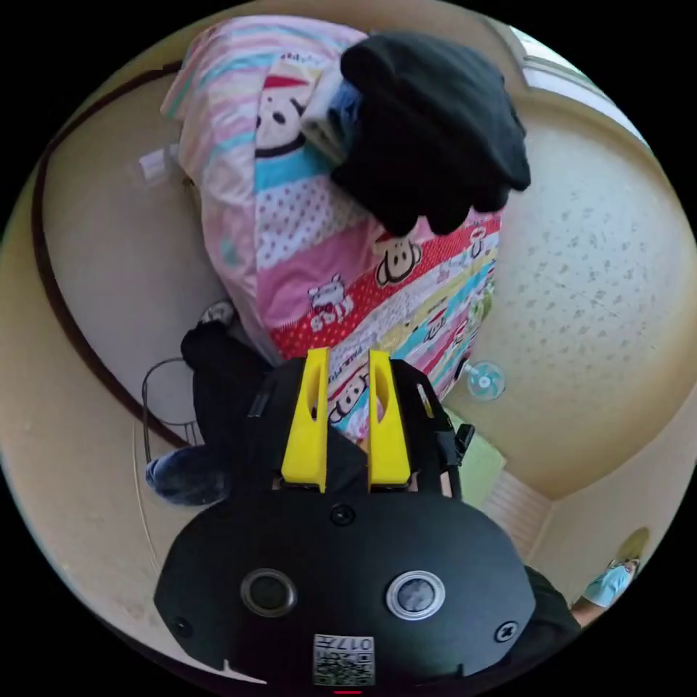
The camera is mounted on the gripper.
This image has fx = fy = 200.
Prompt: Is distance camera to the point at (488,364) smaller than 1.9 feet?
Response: no

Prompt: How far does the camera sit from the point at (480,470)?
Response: about 6.0 feet

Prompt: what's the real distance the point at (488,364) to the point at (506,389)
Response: about 1.4 feet

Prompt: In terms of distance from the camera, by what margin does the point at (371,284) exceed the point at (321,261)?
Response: about 0.4 feet

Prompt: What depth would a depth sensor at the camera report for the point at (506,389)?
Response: about 5.2 feet

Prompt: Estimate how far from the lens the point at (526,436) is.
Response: about 5.2 feet

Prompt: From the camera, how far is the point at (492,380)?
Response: about 4.6 feet

